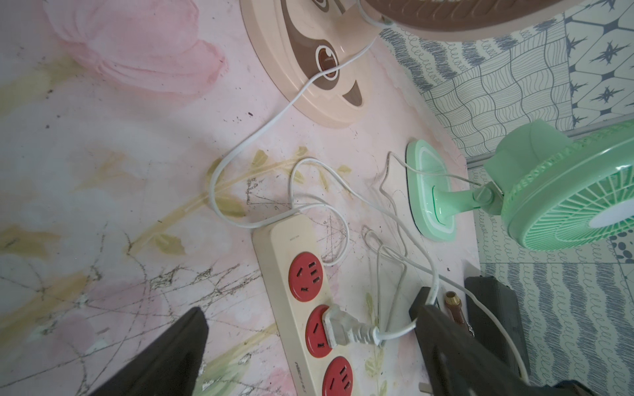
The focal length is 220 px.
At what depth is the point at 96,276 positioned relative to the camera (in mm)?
126

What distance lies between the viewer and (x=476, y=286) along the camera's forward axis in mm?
514

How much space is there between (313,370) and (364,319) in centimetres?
11.3

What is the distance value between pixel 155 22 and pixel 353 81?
0.230 metres

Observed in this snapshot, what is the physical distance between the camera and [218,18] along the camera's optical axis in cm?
21.1

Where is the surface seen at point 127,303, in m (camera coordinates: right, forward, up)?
(-0.110, 0.133, -0.062)

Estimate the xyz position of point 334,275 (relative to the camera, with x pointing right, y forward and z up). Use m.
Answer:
(0.024, 0.251, -0.088)

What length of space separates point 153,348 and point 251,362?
0.422ft

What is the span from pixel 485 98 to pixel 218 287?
75.6 cm

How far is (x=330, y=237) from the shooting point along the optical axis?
0.259 meters

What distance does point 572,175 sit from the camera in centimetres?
25.9

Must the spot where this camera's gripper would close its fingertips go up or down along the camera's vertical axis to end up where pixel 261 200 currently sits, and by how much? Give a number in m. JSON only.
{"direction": "up", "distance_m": 0.044}

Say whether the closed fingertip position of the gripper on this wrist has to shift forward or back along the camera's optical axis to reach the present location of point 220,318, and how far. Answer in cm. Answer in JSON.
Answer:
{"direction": "forward", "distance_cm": 6.9}

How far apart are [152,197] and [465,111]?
77.8cm

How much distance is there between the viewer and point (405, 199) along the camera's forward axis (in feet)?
1.337

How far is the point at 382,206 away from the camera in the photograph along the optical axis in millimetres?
350

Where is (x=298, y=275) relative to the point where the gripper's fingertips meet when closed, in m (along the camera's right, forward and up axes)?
(-0.012, 0.087, -0.013)

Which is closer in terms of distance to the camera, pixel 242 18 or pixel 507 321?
pixel 242 18

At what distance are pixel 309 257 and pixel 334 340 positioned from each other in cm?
6.5

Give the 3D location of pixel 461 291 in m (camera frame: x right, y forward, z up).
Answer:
(0.344, 0.512, -0.214)

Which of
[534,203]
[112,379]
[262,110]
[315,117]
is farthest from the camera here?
[534,203]

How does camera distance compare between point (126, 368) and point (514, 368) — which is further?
point (514, 368)

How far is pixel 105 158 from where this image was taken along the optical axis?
138 millimetres

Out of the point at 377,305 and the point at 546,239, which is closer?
the point at 377,305

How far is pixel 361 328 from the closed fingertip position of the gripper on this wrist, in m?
0.093

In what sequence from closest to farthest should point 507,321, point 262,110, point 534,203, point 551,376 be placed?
point 262,110 < point 534,203 < point 507,321 < point 551,376

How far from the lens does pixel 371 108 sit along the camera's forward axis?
38.8cm
